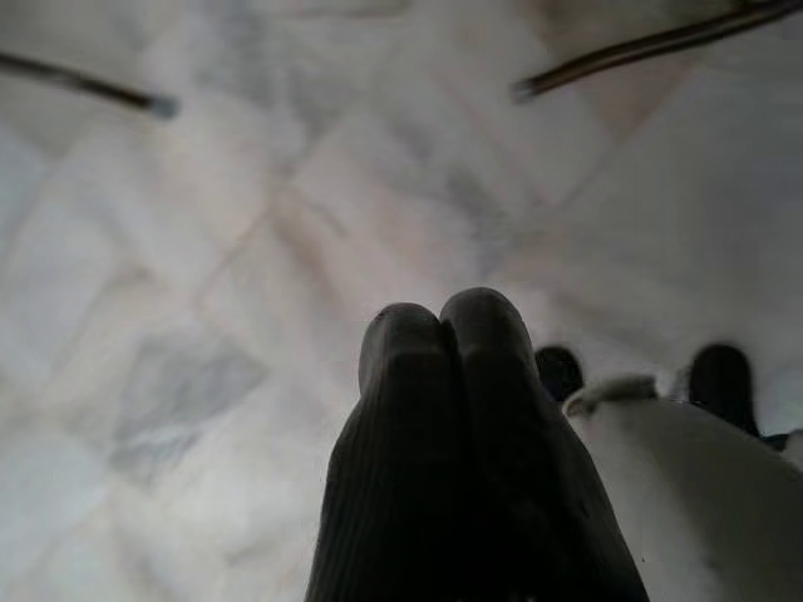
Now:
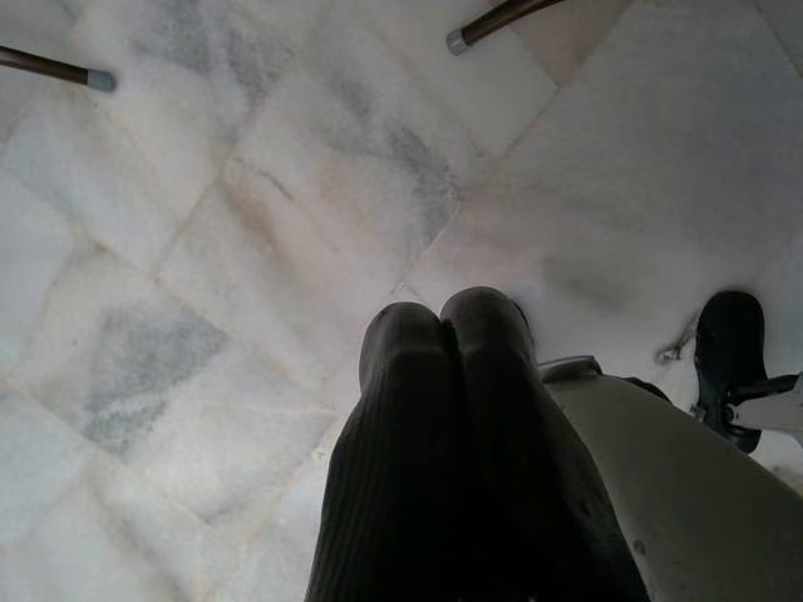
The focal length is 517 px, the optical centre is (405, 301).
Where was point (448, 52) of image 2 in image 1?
[511, 101]
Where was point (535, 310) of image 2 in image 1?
[584, 361]
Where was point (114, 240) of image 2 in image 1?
[159, 265]
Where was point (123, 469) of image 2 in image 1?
[146, 503]
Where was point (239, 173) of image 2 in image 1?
[292, 207]
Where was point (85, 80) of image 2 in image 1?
[145, 107]
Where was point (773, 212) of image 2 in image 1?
out of view
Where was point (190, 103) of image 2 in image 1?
[248, 135]
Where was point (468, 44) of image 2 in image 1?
[535, 95]
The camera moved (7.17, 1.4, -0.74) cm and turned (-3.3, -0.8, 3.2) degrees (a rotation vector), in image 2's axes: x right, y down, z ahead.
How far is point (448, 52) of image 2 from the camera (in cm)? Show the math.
In image 1: (511, 101)
Lens distortion: small
Without the rotation = (511, 101) rotated by (3.3, 0.8, -3.2) degrees = (509, 59)
Shift in x = 509 - 448 = 61 px
Pixels from centre = 509 - 405 = 104 px
Depth = (focal length * move right - pixels from centre * move ahead) / shift = (517 * 7.17 - 104 * (-0.74)) / 61 = (3706.89 - (-76.96)) / 61 = 3783.85 / 61 = 62.0 cm
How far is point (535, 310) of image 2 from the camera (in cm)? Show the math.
In image 1: (584, 361)
Lens distortion: small
Without the rotation = (584, 361) rotated by (3.3, 0.8, -3.2) degrees = (594, 321)
Shift in x = 594 - 535 = 59 px
Pixels from centre = 594 - 405 = 189 px
Depth = (focal length * move right - pixels from centre * move ahead) / shift = (517 * 7.17 - 189 * (-0.74)) / 59 = (3706.89 - (-139.86)) / 59 = 3846.75 / 59 = 65.2 cm
